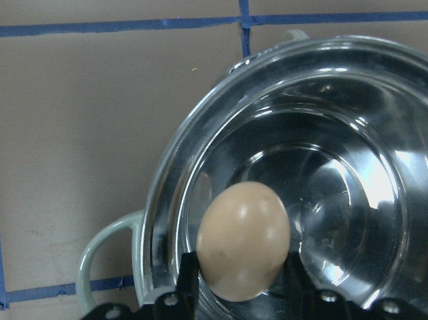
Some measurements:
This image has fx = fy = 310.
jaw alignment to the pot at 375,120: right: 11 cm, then up: 8 cm
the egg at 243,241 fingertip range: 3 cm
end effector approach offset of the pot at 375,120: 9 cm
